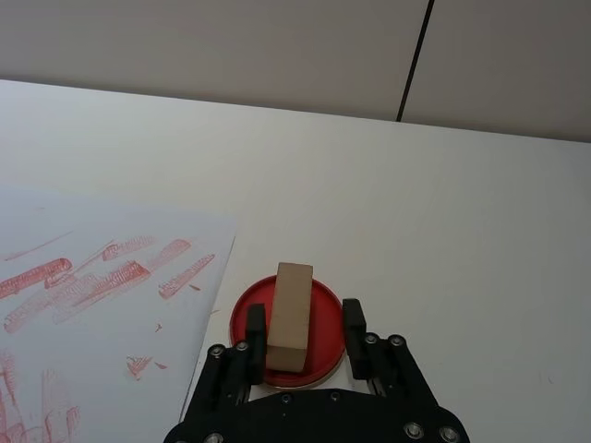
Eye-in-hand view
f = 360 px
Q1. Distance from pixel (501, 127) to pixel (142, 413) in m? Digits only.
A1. 0.421

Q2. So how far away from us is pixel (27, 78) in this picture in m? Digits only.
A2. 0.428

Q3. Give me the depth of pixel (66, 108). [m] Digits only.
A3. 0.363

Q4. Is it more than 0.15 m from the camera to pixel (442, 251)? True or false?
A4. true

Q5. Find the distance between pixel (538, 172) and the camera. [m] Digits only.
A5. 0.338

